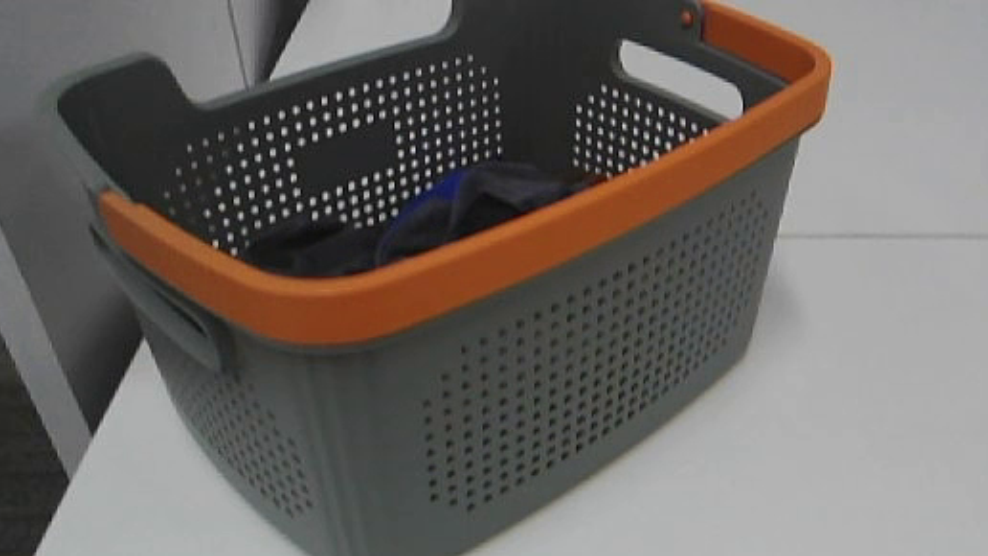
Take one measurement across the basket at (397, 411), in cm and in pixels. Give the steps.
True size ≈ 35.5 cm
Edges: (148, 340), (776, 230)
Apparent size = √((776 - 148)² + (340 - 230)²) = 638 px
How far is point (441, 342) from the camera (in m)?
0.397
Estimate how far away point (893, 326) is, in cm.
67.4
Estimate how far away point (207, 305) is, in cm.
37.5
